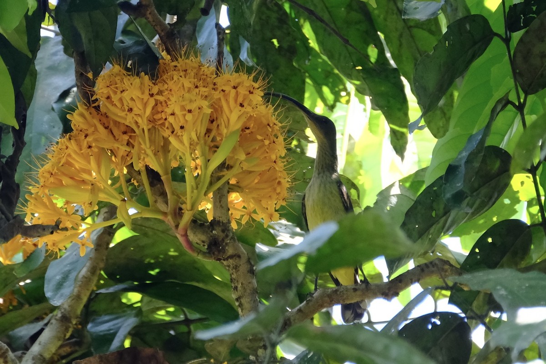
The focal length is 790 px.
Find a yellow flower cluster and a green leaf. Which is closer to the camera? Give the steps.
Yellow flower cluster: at (163, 144), depth ≈ 44.6 cm
Green leaf: at (42, 102), depth ≈ 52.5 cm
Comparison: 44.6 < 52.5
Closer to the camera: yellow flower cluster
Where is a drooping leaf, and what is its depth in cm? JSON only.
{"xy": [159, 260], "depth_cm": 57.8}
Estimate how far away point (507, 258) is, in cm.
46.9
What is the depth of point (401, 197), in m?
0.543
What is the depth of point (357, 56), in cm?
57.2
